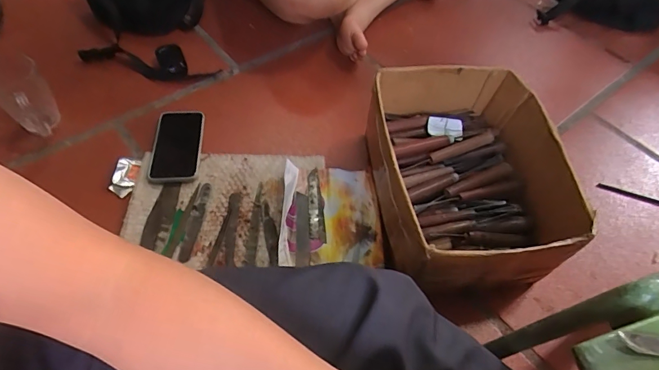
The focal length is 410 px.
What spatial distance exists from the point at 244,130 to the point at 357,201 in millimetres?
257

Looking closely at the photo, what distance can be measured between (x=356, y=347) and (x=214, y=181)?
1.455 ft

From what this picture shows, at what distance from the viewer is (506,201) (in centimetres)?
60.6

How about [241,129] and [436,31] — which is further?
[436,31]

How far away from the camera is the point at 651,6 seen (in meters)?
0.92

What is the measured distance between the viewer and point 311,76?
2.783ft

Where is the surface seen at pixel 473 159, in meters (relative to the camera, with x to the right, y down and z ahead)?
(0.229, -0.040, 0.647)

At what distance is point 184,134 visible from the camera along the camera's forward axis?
29.91 inches

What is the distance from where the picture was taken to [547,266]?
1.729 feet

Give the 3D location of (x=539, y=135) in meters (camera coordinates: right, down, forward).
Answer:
(0.310, -0.073, 0.598)

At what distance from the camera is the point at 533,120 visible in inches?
24.11

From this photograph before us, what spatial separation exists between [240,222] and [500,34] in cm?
75.6

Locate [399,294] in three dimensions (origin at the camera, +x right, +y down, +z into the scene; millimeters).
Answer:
(59, 92, 343)

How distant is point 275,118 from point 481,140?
0.36 m

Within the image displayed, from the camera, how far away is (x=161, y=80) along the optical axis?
0.79 m

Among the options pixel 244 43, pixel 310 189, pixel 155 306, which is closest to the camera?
pixel 155 306

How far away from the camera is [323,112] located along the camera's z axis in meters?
0.78

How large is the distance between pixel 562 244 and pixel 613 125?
0.47 meters

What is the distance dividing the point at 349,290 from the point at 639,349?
0.710 feet

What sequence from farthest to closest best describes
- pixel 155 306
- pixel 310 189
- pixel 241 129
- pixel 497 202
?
pixel 241 129 > pixel 310 189 > pixel 497 202 > pixel 155 306

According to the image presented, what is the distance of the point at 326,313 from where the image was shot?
0.31m

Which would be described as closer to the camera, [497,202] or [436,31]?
[497,202]

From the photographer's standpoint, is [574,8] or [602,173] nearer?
[602,173]
